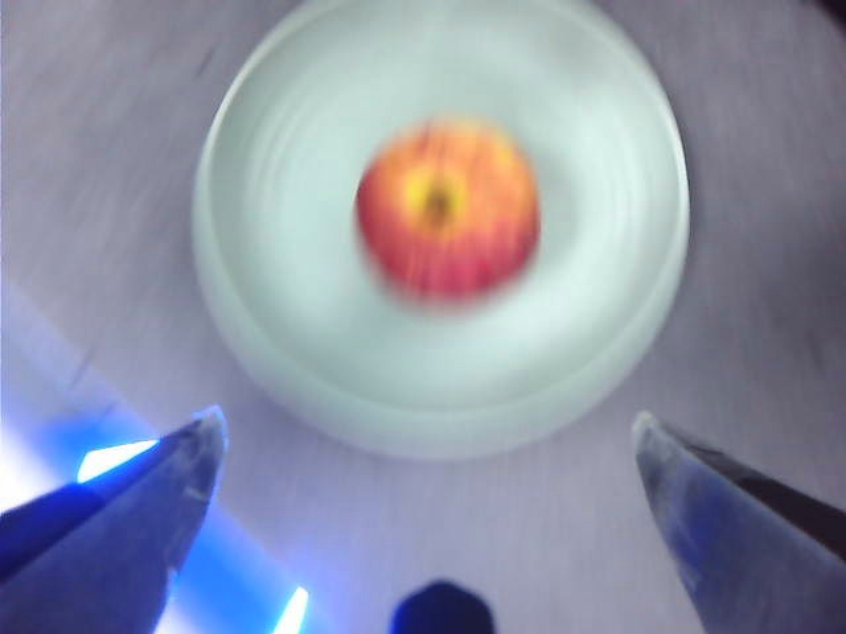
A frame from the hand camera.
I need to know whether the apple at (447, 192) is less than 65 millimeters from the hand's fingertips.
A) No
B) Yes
A) No
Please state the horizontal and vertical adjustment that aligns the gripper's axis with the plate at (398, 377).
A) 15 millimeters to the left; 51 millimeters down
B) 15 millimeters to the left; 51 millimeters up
A) 15 millimeters to the left; 51 millimeters down
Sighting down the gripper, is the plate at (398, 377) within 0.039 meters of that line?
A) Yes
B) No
B) No
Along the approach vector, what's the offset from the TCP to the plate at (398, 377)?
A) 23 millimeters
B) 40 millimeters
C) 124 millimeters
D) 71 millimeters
C) 124 millimeters
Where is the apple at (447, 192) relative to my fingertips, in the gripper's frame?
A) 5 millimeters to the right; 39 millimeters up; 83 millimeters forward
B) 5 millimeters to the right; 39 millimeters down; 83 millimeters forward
A) 5 millimeters to the right; 39 millimeters up; 83 millimeters forward
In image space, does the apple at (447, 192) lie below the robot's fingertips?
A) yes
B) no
B) no
